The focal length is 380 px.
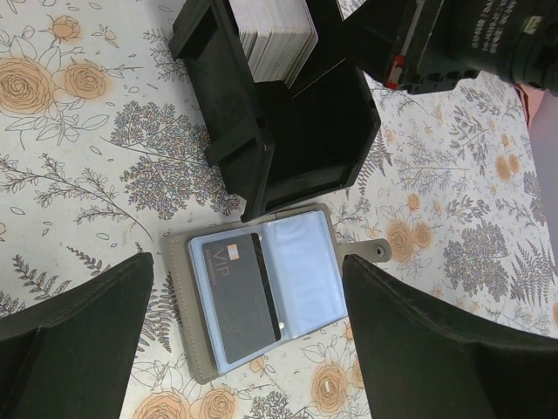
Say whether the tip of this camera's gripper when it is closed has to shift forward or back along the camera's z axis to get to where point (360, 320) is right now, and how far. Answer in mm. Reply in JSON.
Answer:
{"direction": "back", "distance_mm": 21}

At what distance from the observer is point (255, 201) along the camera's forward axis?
0.258 meters

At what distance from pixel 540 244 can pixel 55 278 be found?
66.2 centimetres

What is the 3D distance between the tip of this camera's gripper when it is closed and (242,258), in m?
0.134

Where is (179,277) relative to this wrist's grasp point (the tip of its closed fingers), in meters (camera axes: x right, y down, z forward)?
(-0.057, 0.026, 0.105)

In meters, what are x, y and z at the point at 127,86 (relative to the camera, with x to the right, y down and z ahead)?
(-0.112, -0.090, 0.270)

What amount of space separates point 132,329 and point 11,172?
16.2 centimetres

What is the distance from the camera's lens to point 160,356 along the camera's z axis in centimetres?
24.6

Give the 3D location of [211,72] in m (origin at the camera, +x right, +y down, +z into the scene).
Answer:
(-0.049, -0.098, 0.266)

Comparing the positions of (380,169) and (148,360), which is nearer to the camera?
(148,360)

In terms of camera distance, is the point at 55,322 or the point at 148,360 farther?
the point at 148,360

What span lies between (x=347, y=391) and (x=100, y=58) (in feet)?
1.100

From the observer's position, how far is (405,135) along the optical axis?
0.455m

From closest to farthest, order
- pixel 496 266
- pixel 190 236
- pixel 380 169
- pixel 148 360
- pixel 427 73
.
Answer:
pixel 427 73, pixel 148 360, pixel 190 236, pixel 380 169, pixel 496 266

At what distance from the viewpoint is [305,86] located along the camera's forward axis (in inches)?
13.22

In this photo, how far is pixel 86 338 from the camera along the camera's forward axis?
0.284 feet

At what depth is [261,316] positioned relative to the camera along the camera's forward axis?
0.281 m

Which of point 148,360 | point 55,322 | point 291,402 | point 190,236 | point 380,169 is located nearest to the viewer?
point 55,322

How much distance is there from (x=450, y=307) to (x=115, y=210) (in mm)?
218

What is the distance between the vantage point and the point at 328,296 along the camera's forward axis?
0.322 m

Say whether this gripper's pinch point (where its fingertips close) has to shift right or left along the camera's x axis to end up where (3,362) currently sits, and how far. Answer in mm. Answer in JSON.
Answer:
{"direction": "left", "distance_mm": 32}

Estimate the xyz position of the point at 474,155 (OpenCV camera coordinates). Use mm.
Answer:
(272, -75, 540)

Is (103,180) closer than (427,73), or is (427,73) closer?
(427,73)

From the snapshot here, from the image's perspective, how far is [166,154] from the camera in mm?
277

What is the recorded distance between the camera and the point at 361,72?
30.1 centimetres

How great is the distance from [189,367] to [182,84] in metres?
0.215

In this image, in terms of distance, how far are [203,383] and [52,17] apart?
0.273 metres
